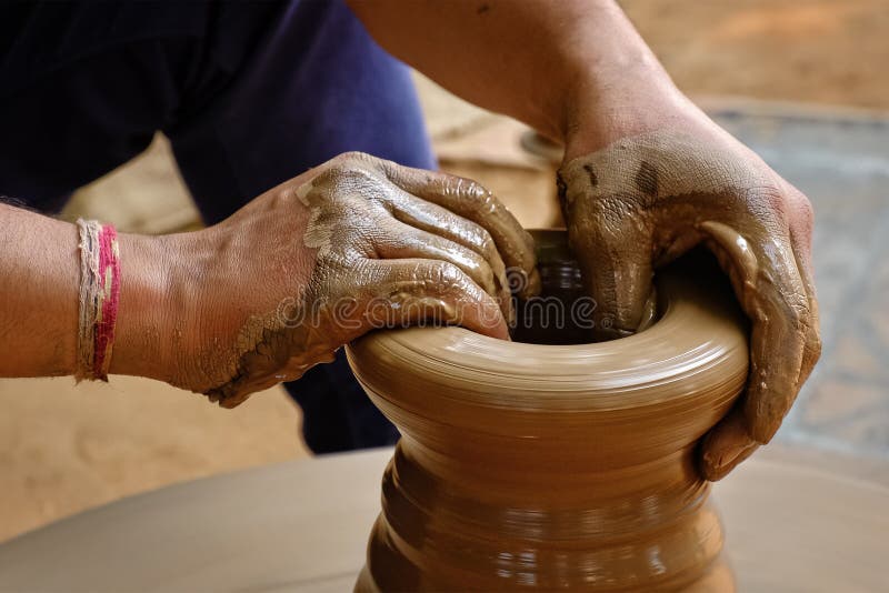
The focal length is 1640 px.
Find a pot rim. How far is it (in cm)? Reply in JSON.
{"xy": [573, 370], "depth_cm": 64.5}
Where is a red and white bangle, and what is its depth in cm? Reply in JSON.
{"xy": [97, 299], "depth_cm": 73.4}
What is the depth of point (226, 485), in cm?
85.1
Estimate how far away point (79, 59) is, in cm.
98.2
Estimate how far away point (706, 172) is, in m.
0.745
